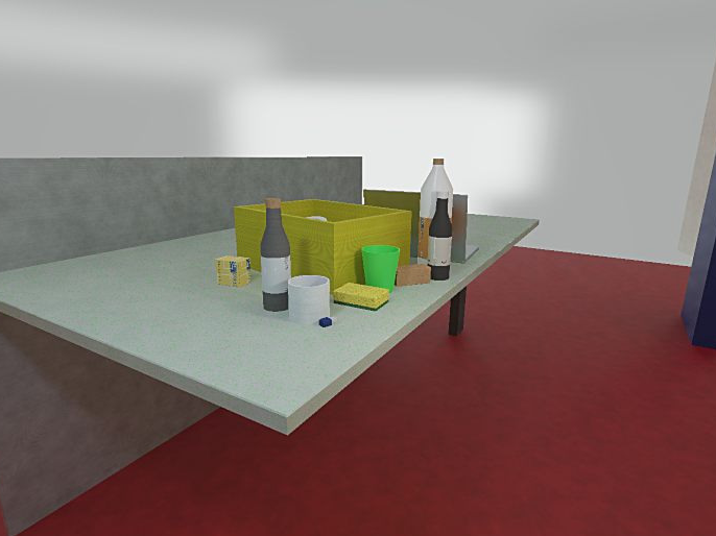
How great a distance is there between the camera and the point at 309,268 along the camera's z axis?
1.03 m

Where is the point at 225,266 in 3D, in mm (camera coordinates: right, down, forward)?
(-322, -4, 1047)

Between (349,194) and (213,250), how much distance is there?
4.186ft

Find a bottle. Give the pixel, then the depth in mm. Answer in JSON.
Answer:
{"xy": [275, 260], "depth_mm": 864}

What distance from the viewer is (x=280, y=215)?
0.86 metres

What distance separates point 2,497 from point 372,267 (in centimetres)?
126.3

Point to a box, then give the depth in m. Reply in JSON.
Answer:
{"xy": [233, 271], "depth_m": 1.042}

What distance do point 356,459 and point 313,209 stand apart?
0.94 m

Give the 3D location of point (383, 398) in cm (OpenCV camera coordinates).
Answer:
(12.0, 60.9, 198.0)

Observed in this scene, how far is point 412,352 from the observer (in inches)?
95.60

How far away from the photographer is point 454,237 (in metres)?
1.27

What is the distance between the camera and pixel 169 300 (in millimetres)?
954

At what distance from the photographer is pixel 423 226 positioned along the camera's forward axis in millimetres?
1158

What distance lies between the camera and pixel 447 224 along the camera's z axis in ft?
3.54

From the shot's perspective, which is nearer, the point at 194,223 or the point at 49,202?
the point at 49,202

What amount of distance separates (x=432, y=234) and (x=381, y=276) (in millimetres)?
206

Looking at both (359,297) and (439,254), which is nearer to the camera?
(359,297)

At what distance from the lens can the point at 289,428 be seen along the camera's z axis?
55.3cm

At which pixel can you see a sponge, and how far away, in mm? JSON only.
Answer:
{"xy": [361, 296], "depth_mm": 904}
